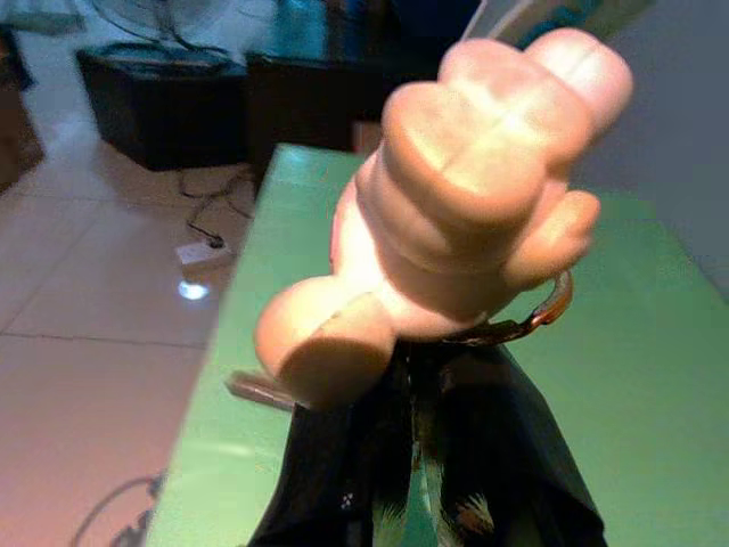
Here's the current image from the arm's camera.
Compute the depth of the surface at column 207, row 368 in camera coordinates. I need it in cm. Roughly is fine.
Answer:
Roughly 30 centimetres from the viewpoint.
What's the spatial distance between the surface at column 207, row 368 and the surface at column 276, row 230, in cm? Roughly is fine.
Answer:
Just about 15 centimetres.
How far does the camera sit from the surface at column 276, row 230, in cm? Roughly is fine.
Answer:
Somewhere near 41 centimetres.
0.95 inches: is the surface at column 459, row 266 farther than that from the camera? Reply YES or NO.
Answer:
YES
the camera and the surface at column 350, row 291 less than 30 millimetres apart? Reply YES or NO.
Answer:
NO
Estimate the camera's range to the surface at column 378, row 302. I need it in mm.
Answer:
Somewhere near 64 millimetres.
